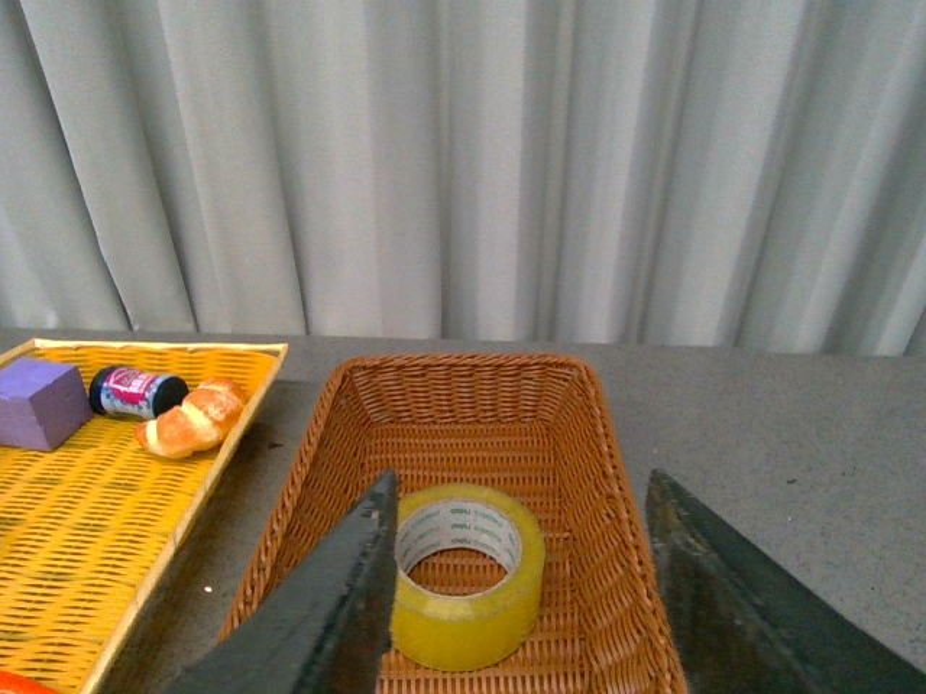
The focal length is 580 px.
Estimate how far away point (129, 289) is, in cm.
70.8
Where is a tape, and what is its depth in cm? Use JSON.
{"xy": [449, 632], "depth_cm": 32.8}
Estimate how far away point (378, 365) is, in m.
0.546
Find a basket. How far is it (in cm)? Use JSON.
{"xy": [515, 425], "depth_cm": 55.1}
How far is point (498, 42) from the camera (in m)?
0.564
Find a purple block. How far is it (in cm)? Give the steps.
Location: (44, 396)
Endpoints: (46, 362), (46, 450)
Span in the image = 450 - 362 = 88 px
Actual span ≈ 8.3 cm
Distance from the camera = focal length · actual span / span in the image = 580 · 8.3 / 88 = 54.7 cm
